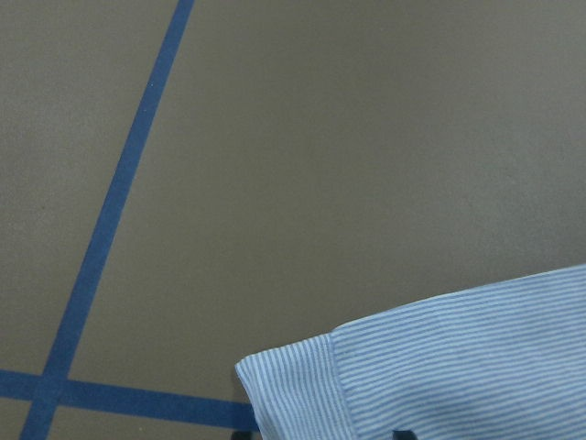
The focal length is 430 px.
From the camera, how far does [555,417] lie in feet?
0.59

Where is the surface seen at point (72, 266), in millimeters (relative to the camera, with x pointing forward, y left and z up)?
(192, 100, -20)

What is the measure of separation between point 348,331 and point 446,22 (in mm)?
231

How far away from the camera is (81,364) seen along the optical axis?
17.5 cm

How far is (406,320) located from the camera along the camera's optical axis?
196mm

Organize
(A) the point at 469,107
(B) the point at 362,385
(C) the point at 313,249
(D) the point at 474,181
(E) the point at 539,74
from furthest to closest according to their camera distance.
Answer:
1. (E) the point at 539,74
2. (A) the point at 469,107
3. (D) the point at 474,181
4. (C) the point at 313,249
5. (B) the point at 362,385

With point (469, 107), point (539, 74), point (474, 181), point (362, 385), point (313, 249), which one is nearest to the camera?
point (362, 385)

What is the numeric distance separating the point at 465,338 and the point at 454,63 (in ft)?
0.59

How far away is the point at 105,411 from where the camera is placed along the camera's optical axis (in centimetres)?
16.8

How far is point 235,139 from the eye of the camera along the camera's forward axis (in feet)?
0.76

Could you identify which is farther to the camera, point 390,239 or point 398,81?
point 398,81

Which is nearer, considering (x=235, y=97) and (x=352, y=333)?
(x=352, y=333)

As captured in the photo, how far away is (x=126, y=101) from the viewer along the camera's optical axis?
0.24 m

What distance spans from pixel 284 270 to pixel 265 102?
0.340 ft

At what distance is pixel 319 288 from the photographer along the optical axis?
0.656ft

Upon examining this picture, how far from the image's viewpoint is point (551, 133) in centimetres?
26.0

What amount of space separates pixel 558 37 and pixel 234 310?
0.30m

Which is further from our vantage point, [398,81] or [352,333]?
[398,81]

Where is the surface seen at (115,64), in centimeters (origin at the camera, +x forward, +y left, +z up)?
(24.8, 10.3, 9.2)

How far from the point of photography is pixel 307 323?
192 mm

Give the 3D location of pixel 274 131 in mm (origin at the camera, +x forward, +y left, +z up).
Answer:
(238, 11, 51)

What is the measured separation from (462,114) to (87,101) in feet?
0.71

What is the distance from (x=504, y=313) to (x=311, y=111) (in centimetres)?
14.7
